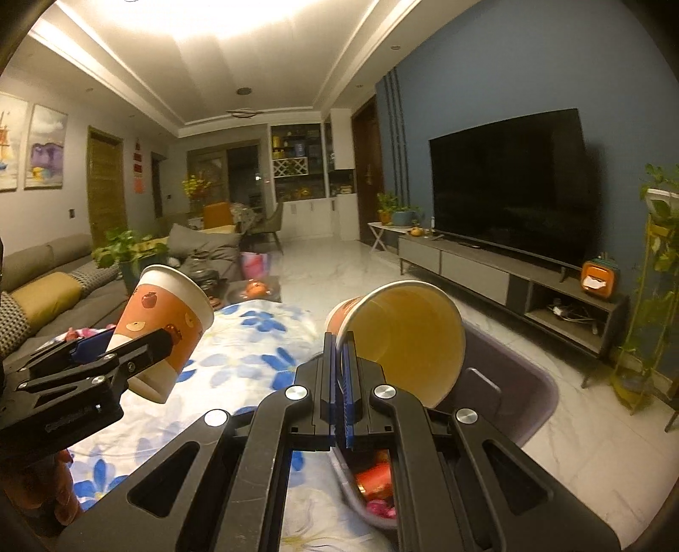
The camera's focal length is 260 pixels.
Input: How much farther from the camera is pixel (373,97) than pixel (181,286)?
Output: 3.054 m.
Input: How much farther from the camera is pixel (133,277) than pixel (233,320)?
Output: 0.149 m.
Input: How much farther from the camera is pixel (401,268) than pixel (507,408)?
Output: 2.256 m.
